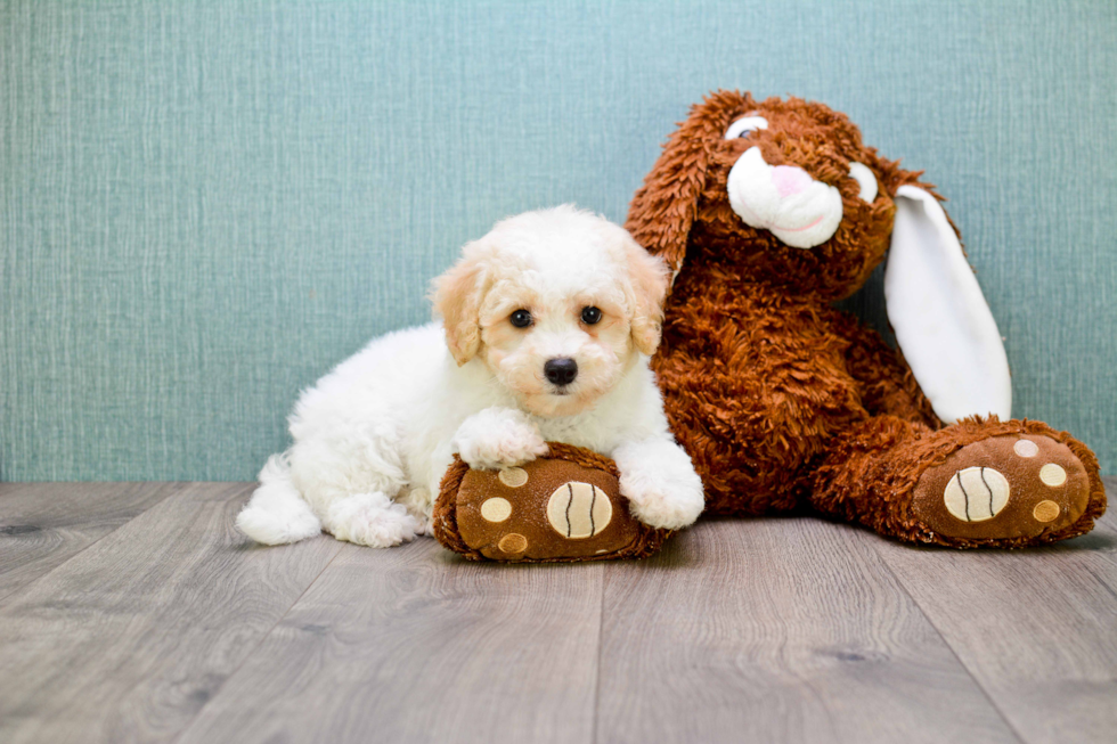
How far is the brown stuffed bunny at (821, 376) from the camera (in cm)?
77.0
